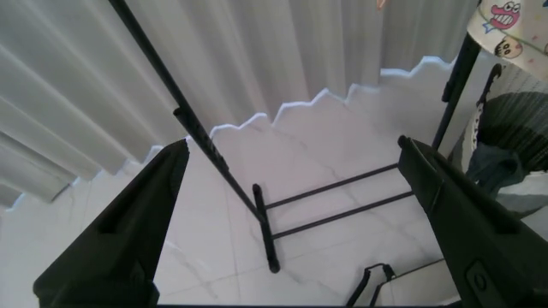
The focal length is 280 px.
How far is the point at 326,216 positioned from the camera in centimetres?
117.2

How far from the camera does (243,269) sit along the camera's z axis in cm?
113.2

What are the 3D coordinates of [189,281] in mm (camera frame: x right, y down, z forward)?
(-344, 528, 1150)

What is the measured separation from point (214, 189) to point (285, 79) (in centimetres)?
65.8

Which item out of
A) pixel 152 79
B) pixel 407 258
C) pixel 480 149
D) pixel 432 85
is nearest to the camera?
pixel 480 149

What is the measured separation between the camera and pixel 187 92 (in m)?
1.35

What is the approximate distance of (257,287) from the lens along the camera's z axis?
1082 millimetres

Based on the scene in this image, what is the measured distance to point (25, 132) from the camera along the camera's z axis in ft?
4.12

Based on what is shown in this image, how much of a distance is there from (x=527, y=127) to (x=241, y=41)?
1157 mm

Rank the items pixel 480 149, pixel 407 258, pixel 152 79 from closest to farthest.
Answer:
pixel 480 149
pixel 407 258
pixel 152 79

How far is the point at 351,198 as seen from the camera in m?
1.19

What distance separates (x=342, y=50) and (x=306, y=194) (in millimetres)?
678

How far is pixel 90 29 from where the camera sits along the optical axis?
1024mm

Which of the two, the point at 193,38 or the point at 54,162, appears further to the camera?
the point at 54,162

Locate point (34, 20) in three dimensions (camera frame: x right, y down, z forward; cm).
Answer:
(-83.3, -47.3, 96.6)

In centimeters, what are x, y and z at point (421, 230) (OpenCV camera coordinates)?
(56.9, 28.9, 105.6)

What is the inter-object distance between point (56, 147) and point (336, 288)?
4.756 ft

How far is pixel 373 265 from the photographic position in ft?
3.37

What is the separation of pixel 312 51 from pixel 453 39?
0.72 metres

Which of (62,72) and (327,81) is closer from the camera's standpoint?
(62,72)

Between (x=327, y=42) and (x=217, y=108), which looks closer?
(x=327, y=42)

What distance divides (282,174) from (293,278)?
0.47m

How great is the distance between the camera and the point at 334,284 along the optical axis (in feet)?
3.37
